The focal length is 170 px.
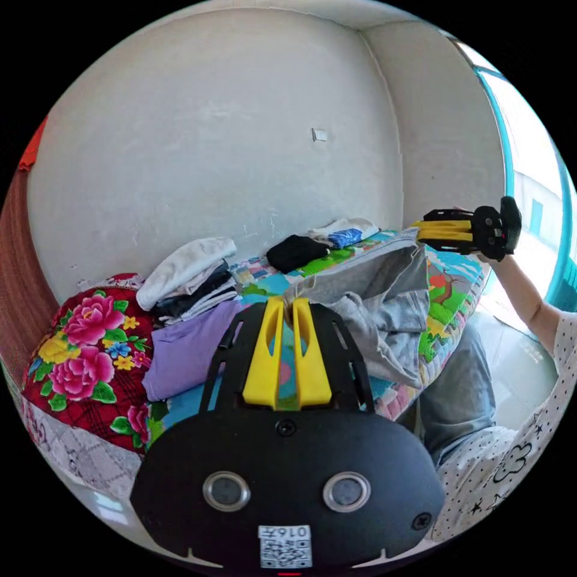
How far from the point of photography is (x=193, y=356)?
0.453m

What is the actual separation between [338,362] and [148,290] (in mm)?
723

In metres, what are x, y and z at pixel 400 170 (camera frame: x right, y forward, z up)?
(1.212, 1.363, 1.380)

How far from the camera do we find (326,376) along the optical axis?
68 millimetres

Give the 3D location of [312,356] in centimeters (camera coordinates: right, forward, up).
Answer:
(0.9, 7.7, -3.0)

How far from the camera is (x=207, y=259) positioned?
1.981ft

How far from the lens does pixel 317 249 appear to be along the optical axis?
2.894 ft

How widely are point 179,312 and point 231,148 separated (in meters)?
0.897

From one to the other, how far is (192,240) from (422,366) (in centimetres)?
115.4

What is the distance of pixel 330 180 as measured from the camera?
3.581 ft

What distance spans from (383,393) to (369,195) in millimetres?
1620

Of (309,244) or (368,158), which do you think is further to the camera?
(368,158)

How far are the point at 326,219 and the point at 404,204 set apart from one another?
117.6 centimetres

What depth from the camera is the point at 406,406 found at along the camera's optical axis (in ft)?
1.043

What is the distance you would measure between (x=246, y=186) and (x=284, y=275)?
58.9 cm

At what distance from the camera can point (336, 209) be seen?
1.236m

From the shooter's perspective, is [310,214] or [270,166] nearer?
[270,166]

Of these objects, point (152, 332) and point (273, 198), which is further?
point (273, 198)

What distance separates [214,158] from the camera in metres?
0.687

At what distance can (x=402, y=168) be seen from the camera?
133.9 centimetres

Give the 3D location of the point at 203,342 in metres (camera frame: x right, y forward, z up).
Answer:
(-0.291, 0.496, -0.161)

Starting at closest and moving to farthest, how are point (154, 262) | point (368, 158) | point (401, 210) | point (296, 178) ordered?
point (154, 262)
point (296, 178)
point (368, 158)
point (401, 210)

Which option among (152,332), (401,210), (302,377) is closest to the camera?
(302,377)
